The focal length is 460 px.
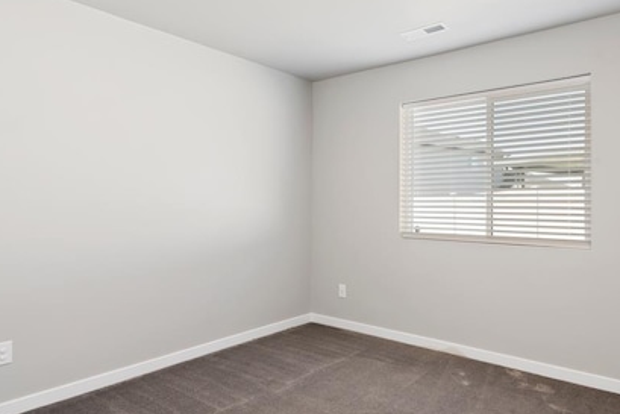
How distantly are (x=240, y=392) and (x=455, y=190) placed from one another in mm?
2180

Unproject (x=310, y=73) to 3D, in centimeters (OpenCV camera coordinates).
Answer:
(2, -126, 431)

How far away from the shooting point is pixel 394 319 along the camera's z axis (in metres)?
3.93

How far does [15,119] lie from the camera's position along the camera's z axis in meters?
2.75

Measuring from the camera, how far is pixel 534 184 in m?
3.13

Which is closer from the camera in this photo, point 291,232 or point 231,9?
point 231,9

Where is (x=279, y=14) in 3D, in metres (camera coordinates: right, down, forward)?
(-0.18, -1.25, 2.97)

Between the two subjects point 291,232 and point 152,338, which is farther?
point 291,232

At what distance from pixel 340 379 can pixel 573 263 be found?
69.6 inches

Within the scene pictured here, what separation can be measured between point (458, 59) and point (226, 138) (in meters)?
1.99

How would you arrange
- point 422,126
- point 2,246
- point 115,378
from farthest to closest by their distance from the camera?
point 422,126 > point 115,378 > point 2,246

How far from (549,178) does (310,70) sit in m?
2.30

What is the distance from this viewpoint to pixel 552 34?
298 cm

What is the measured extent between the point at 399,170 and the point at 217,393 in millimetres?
2235

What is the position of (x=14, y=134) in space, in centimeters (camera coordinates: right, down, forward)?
(-165, -41, 275)

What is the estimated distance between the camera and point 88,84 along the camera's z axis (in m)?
3.04

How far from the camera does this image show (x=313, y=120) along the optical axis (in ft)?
15.0

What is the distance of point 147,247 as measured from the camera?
3.37 meters

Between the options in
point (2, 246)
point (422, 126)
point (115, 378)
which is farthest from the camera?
point (422, 126)

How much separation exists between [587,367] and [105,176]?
3417 millimetres

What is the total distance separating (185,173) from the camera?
11.8 ft

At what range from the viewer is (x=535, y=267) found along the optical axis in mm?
3092
